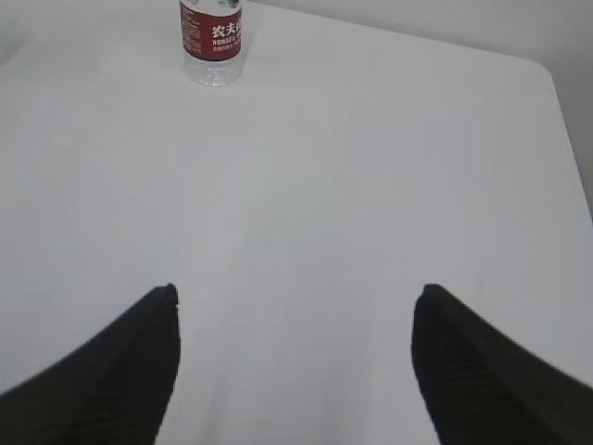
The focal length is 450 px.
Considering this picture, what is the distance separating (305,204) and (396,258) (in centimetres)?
9.4

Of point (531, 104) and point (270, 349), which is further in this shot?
point (531, 104)

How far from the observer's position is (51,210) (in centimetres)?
37.7

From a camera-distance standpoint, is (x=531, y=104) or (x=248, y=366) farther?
(x=531, y=104)

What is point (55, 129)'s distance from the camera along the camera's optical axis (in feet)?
1.42

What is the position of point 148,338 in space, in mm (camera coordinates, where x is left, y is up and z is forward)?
(31, -28, 95)

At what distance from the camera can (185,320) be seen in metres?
0.34

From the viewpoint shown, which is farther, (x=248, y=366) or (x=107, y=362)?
(x=248, y=366)

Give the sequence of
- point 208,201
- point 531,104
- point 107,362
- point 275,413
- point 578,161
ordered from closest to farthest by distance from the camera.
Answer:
1. point 107,362
2. point 275,413
3. point 208,201
4. point 531,104
5. point 578,161

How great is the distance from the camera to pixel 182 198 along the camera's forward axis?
15.82 inches

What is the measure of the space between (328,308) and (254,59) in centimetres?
32.6

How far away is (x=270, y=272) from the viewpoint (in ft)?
1.21

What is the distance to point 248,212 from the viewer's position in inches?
15.83

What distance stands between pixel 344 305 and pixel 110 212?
0.683 ft

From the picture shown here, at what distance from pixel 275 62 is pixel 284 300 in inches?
12.30

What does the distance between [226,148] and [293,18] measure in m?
0.26

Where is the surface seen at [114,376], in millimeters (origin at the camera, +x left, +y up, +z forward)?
(32, -30, 79)

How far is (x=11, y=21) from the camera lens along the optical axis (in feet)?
1.71

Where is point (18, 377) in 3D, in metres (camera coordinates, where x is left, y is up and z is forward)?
(0.182, -0.112, 0.298)

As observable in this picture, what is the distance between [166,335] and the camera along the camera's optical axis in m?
0.11

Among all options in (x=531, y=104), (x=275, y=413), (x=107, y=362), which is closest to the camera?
(x=107, y=362)

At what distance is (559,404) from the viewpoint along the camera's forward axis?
6.9 cm

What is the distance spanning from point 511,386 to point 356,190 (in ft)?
1.20
